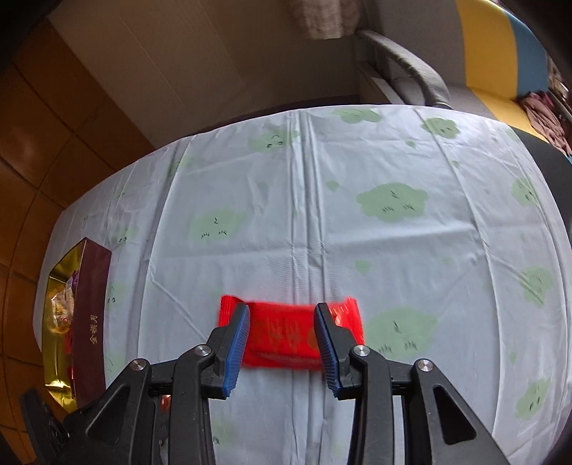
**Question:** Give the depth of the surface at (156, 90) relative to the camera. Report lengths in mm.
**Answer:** 875mm.

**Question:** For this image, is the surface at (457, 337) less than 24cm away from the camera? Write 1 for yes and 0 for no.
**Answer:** 1

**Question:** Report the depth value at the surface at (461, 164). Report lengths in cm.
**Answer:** 17.4cm.

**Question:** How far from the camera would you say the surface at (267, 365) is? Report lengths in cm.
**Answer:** 15.4cm.

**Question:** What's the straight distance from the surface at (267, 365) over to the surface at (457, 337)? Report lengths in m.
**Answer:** 0.156m.

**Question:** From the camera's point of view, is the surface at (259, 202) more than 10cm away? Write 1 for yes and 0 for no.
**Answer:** 1

